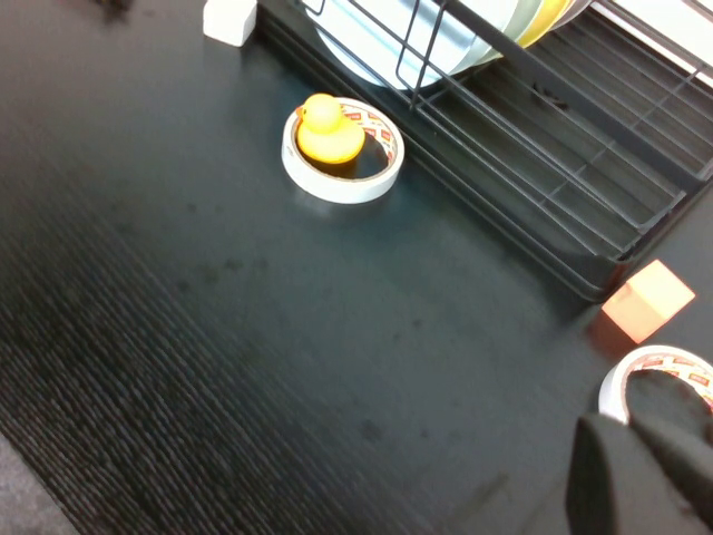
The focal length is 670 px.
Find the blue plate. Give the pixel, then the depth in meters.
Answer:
[378, 51], 0.565 meters

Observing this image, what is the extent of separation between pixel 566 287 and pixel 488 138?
13.9 centimetres

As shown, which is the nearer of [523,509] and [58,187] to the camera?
[523,509]

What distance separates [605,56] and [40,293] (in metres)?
0.536

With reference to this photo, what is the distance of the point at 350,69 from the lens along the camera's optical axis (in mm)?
566

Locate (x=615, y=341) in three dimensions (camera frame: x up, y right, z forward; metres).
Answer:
(-0.042, 0.186, 0.485)

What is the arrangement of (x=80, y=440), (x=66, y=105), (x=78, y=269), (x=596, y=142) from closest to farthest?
(x=80, y=440) → (x=78, y=269) → (x=66, y=105) → (x=596, y=142)

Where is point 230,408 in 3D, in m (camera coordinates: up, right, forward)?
(-0.075, -0.074, 0.403)

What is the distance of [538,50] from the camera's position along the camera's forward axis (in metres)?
0.631

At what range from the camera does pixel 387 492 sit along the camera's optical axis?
0.394m

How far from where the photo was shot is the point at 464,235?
510mm

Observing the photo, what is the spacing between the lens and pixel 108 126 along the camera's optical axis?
49.6cm

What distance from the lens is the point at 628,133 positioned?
1.333 ft

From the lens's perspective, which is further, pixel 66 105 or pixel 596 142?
pixel 596 142

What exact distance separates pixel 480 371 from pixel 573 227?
0.140 meters

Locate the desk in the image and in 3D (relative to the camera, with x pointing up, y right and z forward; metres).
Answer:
(199, 334), at (-0.033, -0.097, 0.424)

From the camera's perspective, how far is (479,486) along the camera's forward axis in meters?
0.407

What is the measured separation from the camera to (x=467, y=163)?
0.527 metres
